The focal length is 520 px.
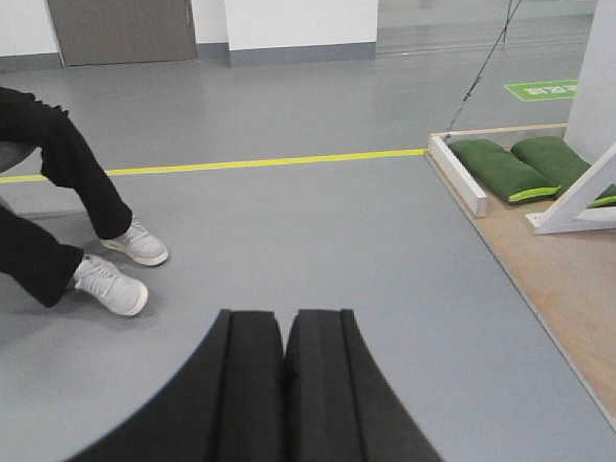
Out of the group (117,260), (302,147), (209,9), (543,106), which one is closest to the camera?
(117,260)

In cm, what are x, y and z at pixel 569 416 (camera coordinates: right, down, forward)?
(55.0, 39.0, 113.8)

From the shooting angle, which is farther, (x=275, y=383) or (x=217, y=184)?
(x=217, y=184)

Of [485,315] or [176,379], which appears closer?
[176,379]

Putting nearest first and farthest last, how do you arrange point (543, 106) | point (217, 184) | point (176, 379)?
point (176, 379) < point (217, 184) < point (543, 106)

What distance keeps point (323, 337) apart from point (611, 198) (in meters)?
1.90

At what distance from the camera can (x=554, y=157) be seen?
6.327 feet

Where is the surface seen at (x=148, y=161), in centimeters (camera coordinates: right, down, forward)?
(-69.9, -30.3, 224.5)

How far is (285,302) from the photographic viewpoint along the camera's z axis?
1.46 meters

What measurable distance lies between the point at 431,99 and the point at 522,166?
3.315 ft

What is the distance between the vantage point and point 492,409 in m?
1.16

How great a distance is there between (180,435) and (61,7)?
3877 millimetres

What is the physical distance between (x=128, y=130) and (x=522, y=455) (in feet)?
7.20

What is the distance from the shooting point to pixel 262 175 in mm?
2096

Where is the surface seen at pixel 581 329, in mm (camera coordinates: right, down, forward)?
(677, 243, 1332)

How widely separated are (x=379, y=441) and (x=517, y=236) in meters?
1.70

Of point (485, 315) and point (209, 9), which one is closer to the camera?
point (485, 315)

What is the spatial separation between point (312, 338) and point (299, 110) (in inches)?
104.14

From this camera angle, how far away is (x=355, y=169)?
2111 mm

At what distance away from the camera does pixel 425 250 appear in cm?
164.1

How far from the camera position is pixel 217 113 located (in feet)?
8.83

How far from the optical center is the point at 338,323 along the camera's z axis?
0.533ft

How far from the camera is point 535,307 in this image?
4.600 feet
